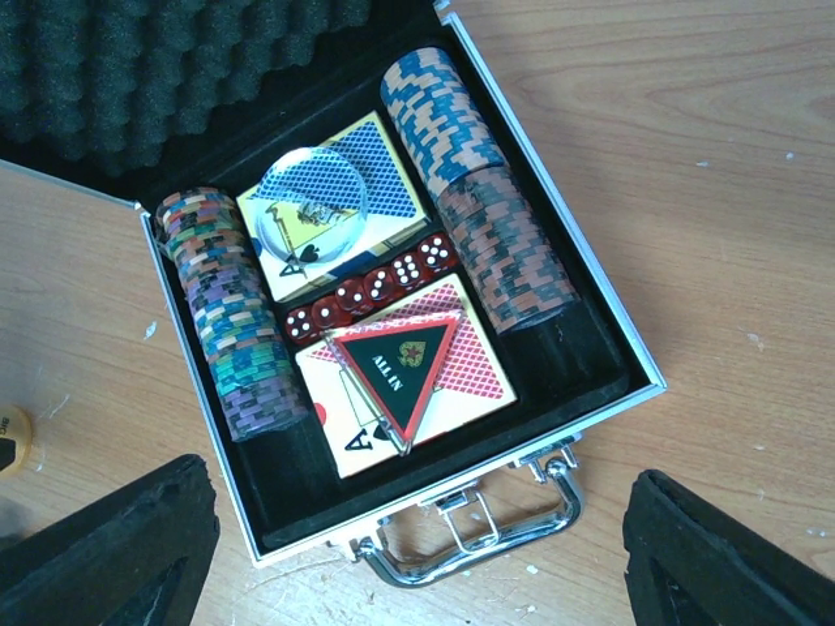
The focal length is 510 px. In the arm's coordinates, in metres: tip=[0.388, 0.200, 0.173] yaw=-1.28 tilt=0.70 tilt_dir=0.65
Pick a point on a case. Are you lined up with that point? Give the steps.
Case: at (455, 472)
Spot straight below the gripper: (510, 434)
Gap right in the image ≈ -0.025 m
Gap up in the image ≈ -0.017 m
Image right, in the arm's axes = (cos(yaw), sin(yaw)) = (cos(-1.28), sin(-1.28)) = (0.287, -0.958)
Image up, in the arm's axes = (-sin(yaw), cos(yaw)) = (0.958, 0.287)
Move = gap right × image right + gap up × image up = -0.025 × (0.287, -0.958) + (-0.017) × (0.958, 0.287) = (-0.023, 0.019) m
New position = tip + move = (0.388, 0.200) + (-0.023, 0.019) = (0.365, 0.219) m
Distance to move = √((-0.023)² + 0.019²) = 0.030 m
Lined up (within 0.02 m)? 0.030 ≥ 0.02, so no
